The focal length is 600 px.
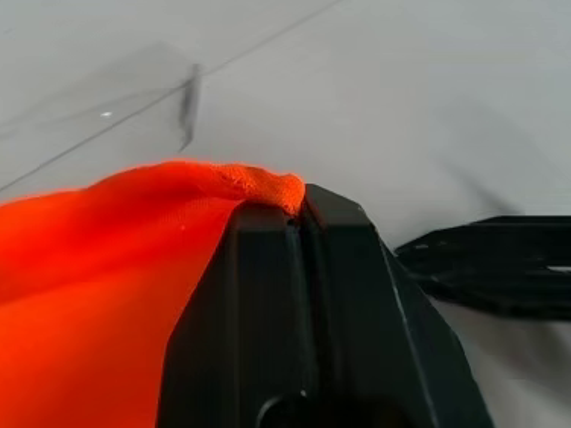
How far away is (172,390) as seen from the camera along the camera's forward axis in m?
0.06

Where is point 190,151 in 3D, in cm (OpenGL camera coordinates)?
(-4.0, 2.7, -24.8)

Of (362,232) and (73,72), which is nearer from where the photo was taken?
(362,232)

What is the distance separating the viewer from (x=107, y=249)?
0.12 metres

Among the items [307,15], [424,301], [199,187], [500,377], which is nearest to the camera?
[424,301]

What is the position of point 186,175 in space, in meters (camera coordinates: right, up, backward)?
(-0.017, 0.007, -0.101)

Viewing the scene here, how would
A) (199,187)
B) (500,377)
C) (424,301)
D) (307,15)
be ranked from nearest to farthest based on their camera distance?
(424,301) → (199,187) → (500,377) → (307,15)

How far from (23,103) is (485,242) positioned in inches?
7.42

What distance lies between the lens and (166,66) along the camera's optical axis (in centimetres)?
27.6

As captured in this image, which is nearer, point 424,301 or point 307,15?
point 424,301

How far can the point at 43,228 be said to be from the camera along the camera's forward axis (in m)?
0.12

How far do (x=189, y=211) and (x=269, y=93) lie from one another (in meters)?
0.19

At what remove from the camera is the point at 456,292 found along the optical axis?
0.721ft

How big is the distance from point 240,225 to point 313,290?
0.046 ft

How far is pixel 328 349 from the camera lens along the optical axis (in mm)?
64

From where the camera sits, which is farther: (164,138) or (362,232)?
(164,138)

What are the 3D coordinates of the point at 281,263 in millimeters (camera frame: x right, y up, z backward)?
(-1, -6, -73)

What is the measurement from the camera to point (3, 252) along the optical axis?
0.424 feet

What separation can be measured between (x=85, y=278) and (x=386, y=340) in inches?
2.85

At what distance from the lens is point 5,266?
5.13 inches

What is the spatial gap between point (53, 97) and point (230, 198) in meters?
0.18

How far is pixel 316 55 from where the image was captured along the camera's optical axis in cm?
31.3
